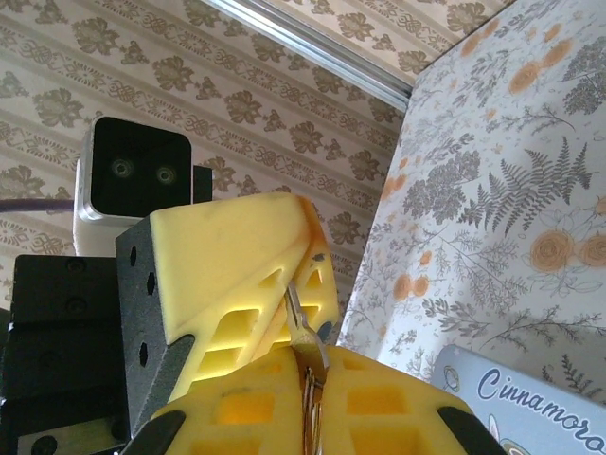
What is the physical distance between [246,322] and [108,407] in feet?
0.208

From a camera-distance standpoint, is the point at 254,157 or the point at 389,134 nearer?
the point at 254,157

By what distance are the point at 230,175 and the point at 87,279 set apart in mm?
577

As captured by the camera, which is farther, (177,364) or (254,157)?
(254,157)

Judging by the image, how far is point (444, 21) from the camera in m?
0.611

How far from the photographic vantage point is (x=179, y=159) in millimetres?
167

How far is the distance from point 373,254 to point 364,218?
15.0 cm

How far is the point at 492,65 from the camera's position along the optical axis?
0.516m

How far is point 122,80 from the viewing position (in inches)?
25.15

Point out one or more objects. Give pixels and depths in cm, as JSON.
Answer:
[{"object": "key", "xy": [301, 327], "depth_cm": 8.7}]

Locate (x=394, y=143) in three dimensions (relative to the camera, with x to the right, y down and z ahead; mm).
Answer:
(194, -183, 809)

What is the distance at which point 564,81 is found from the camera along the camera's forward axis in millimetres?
388

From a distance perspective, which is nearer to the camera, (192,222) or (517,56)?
(192,222)

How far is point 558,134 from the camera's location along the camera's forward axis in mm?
371

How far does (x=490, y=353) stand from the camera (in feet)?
1.148

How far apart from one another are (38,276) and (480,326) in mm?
375

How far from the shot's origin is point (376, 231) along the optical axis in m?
0.656

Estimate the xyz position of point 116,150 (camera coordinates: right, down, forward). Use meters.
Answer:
(-0.077, -0.031, 0.149)
